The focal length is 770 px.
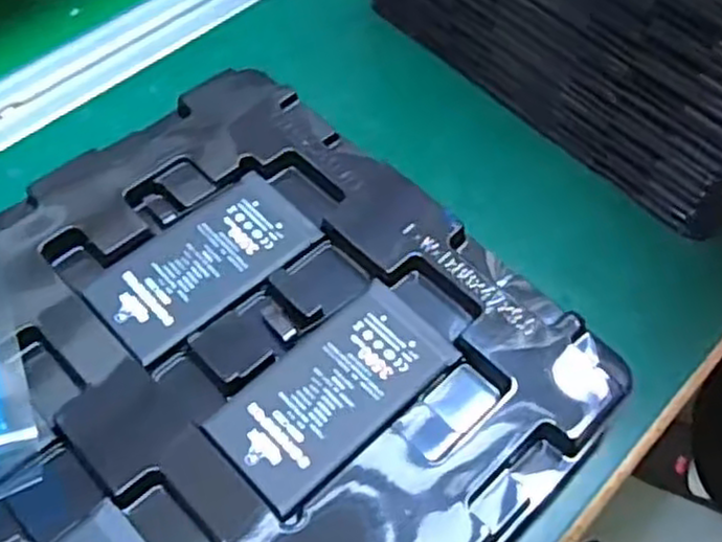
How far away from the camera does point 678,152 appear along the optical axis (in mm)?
337

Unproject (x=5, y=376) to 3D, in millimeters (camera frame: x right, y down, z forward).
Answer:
(-125, 37, 271)

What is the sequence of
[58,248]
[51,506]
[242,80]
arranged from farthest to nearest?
[242,80]
[58,248]
[51,506]

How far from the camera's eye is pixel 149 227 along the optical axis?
12.16 inches

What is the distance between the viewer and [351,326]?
0.287 metres

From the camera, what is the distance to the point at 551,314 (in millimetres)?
289

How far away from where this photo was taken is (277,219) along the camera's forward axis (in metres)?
0.315

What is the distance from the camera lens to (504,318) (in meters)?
0.287

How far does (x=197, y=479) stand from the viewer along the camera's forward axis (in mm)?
253

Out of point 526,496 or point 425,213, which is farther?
point 425,213

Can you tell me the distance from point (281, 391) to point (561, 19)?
0.663ft

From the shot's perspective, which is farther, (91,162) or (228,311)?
(91,162)

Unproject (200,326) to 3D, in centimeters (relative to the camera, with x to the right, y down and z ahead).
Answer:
(-5.9, 2.1, 28.6)

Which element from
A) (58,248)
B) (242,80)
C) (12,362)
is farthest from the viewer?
(242,80)

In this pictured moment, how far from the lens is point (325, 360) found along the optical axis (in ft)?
0.920

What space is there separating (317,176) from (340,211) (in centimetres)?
2.1

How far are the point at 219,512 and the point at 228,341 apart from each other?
63mm

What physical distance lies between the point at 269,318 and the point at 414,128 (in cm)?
15.1

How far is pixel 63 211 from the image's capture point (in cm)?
30.8

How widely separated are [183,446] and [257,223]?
9.7 centimetres

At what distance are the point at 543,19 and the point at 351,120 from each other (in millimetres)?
107

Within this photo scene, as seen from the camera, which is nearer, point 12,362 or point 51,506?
point 51,506

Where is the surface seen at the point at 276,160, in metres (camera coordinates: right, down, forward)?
(-0.036, -0.047, 0.328)
